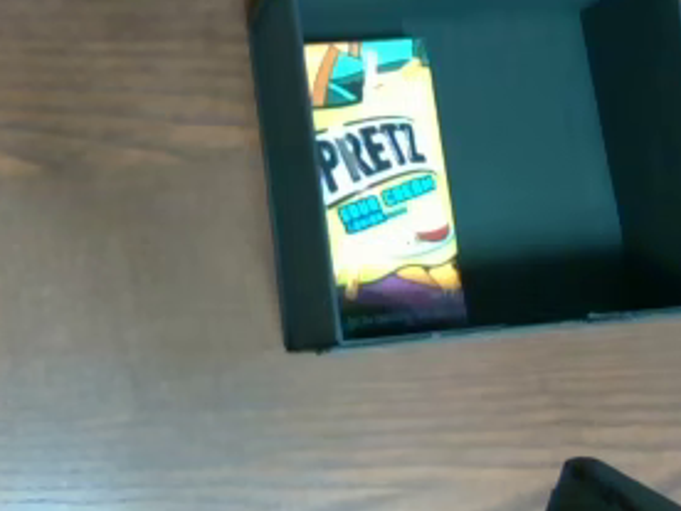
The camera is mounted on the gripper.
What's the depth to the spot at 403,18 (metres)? 0.45
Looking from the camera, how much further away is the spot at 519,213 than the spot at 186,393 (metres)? 0.07
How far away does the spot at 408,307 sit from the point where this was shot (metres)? 0.41
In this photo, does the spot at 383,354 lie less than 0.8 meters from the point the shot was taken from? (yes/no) Yes.
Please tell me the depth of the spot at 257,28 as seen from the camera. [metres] 0.42
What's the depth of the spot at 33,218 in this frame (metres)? 0.39
